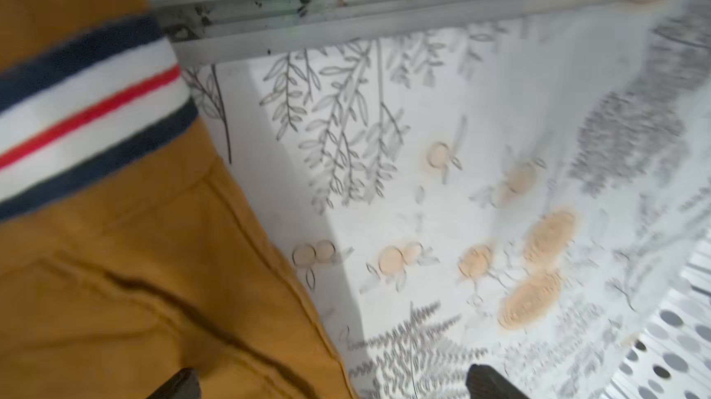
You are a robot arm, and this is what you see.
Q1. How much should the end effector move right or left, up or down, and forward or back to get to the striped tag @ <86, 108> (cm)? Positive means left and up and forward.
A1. (+5.0, +8.2, -0.2)

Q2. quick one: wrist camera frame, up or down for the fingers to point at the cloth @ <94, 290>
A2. up

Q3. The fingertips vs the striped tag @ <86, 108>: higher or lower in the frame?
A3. lower

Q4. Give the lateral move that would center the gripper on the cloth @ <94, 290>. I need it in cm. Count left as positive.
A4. +6.6

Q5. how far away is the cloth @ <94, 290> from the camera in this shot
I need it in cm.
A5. 7.8

